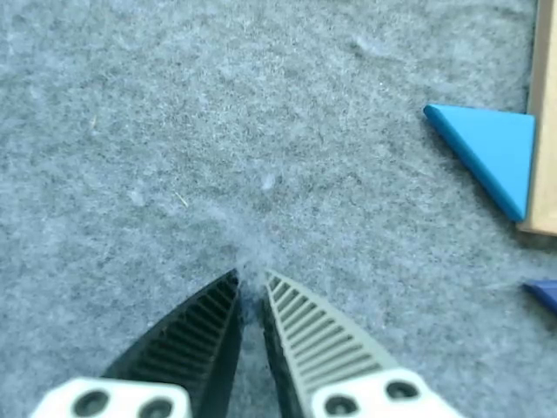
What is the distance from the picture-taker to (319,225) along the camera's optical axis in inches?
5.14

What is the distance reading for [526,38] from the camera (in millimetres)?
135

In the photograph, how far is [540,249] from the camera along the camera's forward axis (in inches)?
5.10

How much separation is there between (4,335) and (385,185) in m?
0.135

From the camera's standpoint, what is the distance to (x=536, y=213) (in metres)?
0.122

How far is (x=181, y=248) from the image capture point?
0.130 m

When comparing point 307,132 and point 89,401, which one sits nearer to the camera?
point 89,401

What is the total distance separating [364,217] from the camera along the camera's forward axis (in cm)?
13.1

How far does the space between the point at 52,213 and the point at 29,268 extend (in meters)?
0.019

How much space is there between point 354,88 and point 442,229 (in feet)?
0.182

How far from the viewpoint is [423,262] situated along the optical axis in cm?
13.0

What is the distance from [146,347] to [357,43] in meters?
0.114

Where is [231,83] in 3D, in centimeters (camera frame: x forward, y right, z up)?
(13.4, -1.6, 4.3)

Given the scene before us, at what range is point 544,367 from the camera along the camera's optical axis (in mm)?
127

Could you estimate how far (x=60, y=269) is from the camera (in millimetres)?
130

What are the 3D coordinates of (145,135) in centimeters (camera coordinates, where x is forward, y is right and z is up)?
(13.3, -4.5, 2.4)

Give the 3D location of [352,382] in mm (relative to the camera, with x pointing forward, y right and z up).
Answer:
(74, 14, -33)

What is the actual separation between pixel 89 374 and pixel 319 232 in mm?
88

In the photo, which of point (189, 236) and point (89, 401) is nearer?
point (89, 401)

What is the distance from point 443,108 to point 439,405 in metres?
0.089
